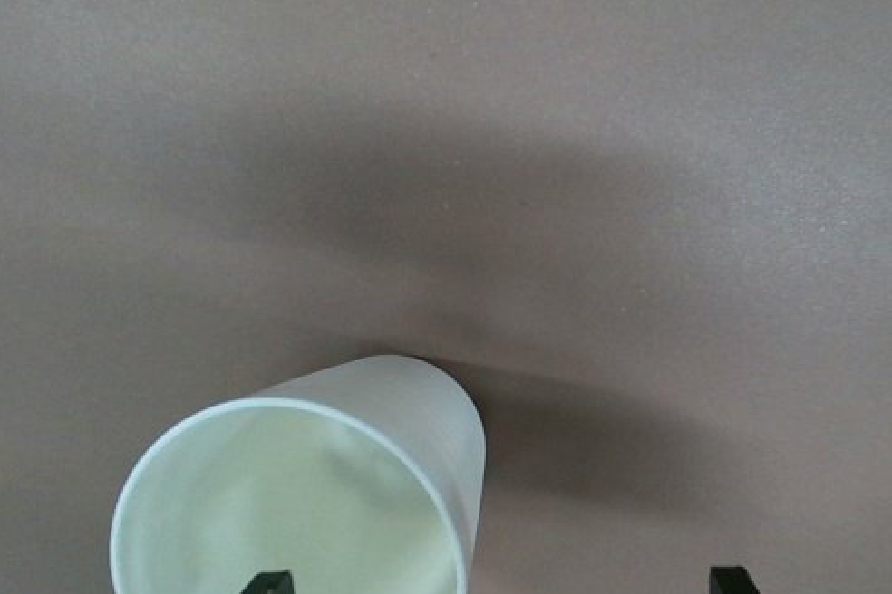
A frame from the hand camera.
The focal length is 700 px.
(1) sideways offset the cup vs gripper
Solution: left: 55 millimeters
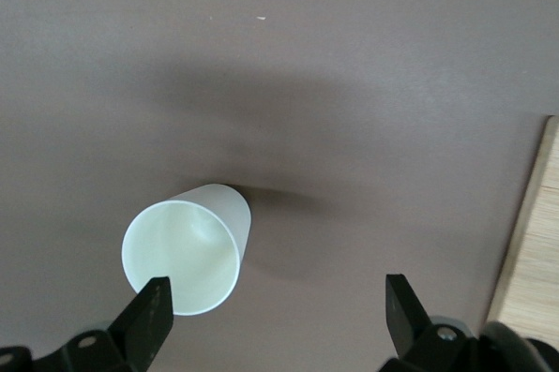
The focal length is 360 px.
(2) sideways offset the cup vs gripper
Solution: left: 78 millimeters
